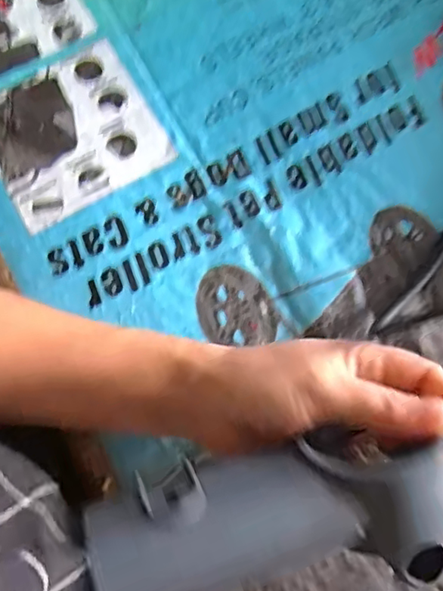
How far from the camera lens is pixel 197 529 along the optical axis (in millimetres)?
244

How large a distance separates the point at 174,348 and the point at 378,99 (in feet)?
0.705

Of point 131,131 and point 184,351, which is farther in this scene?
point 131,131

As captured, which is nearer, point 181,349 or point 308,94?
point 181,349

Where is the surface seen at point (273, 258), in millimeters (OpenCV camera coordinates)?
(31, -24, 359)

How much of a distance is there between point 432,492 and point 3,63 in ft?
1.139

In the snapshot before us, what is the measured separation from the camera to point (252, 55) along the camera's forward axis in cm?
38.0

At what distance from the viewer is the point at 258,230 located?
0.360 meters

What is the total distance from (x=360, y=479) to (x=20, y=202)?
0.250m

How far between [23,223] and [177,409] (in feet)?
0.509

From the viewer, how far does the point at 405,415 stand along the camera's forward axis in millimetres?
259

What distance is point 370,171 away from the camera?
369 mm

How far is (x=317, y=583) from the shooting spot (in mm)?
335

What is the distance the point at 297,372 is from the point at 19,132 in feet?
0.768

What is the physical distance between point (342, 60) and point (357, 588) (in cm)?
31.7

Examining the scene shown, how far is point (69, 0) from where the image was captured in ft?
1.248

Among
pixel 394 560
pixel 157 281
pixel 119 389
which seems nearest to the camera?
pixel 394 560

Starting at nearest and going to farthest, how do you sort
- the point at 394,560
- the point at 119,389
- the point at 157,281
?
the point at 394,560 → the point at 119,389 → the point at 157,281

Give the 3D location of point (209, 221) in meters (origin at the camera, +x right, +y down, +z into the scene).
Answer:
(-0.008, -0.048, 0.360)

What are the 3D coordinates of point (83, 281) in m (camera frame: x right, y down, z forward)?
(-0.083, -0.010, 0.346)

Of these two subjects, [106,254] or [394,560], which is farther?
[106,254]

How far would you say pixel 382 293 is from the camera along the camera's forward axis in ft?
1.179

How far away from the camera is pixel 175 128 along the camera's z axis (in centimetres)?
37.0
